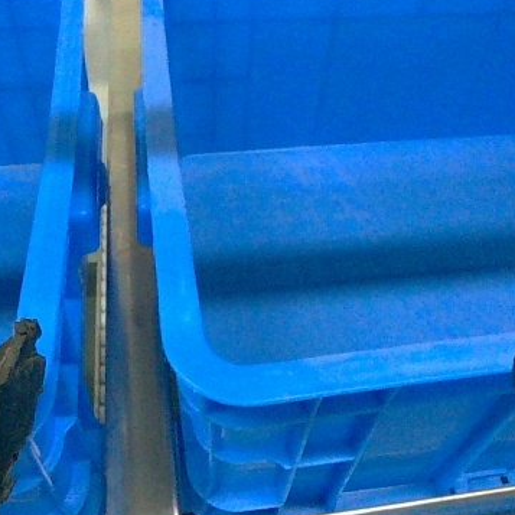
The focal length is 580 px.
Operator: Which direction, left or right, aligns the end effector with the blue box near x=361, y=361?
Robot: Right
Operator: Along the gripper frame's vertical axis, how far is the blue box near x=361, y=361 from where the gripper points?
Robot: Down: 7.1 centimeters
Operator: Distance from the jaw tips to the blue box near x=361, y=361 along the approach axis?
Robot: 7.4 centimeters
